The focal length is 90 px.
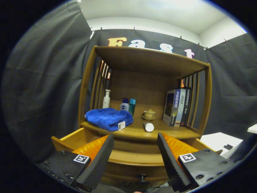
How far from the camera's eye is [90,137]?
1.348ft

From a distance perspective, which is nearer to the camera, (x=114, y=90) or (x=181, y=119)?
(x=181, y=119)

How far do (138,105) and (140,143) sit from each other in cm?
32.0

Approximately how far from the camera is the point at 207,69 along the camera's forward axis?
320 millimetres

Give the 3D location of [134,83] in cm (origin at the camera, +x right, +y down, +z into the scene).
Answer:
(4.4, -11.0, 68.4)

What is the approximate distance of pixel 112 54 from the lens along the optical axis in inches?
16.55

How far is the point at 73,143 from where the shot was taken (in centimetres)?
27.4

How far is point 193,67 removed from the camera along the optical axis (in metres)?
0.373

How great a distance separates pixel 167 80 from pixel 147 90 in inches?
7.24

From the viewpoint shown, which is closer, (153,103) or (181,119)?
(181,119)

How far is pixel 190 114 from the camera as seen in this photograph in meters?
0.447

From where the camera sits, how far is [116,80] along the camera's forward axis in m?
0.696

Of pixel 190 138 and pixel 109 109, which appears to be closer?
pixel 190 138

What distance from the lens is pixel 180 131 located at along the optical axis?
1.264 ft

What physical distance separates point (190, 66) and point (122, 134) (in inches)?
19.68

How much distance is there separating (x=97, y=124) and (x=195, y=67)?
56.7cm

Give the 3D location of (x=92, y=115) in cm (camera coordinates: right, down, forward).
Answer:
(-16.4, 10.1, 39.0)

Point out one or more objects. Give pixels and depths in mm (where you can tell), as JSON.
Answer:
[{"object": "white table", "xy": [219, 141]}, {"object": "small lidded cup", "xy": [148, 114], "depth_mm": 590}, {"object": "knob", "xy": [142, 178]}, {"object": "white pump bottle", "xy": [106, 98], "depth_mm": 602}, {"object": "folded blue towel", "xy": [108, 118], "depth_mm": 359}, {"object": "small white tube", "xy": [148, 126], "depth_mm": 392}]
